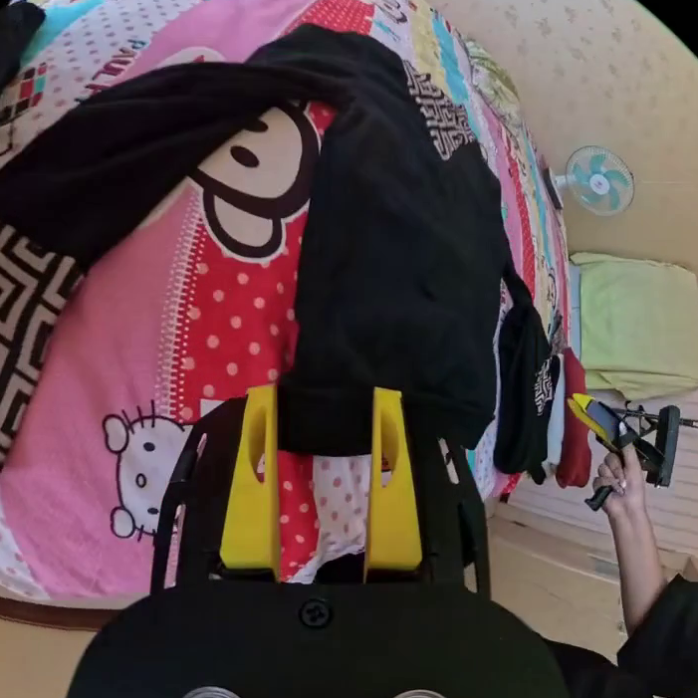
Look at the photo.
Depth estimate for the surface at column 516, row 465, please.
459 mm.
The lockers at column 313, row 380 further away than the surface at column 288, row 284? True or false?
No lockers in view.
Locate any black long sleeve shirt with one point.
column 399, row 256
